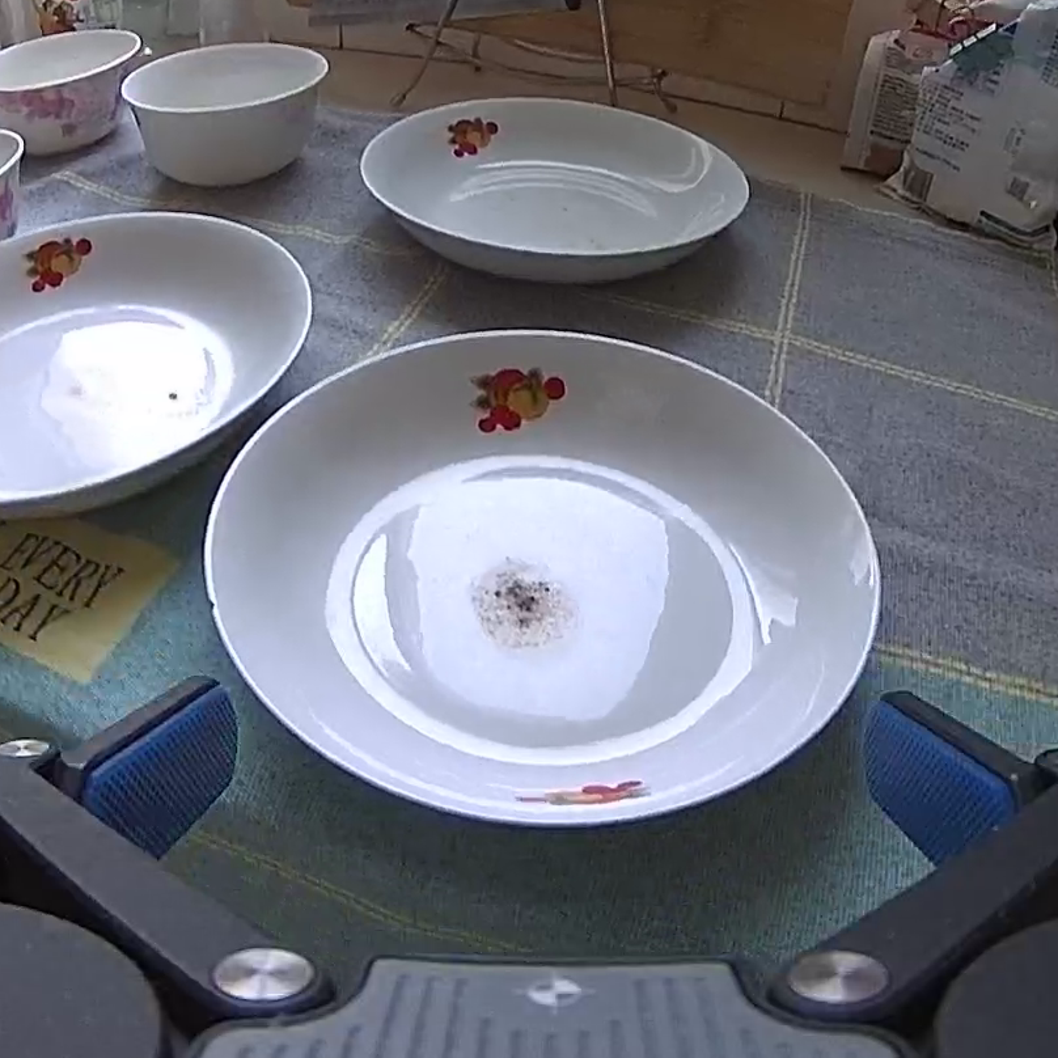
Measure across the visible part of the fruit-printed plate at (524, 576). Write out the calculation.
True size: about 17.8 cm
Edges: (208, 522), (872, 633)
Size in pixels = sqrt((872 - 208)^2 + (633 - 522)^2) = 673 px
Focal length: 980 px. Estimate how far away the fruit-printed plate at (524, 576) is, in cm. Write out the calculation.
Distance from the camera = focal length * true size / size in pixels = 980 * 17.8 / 673 = 25.9 cm
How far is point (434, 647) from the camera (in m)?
0.258
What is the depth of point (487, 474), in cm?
31.3
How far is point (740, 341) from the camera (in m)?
0.395
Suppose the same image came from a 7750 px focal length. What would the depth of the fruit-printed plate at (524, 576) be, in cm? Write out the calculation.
Distance from the camera = focal length * true size / size in pixels = 7750 * 17.8 / 673 = 205.0 cm
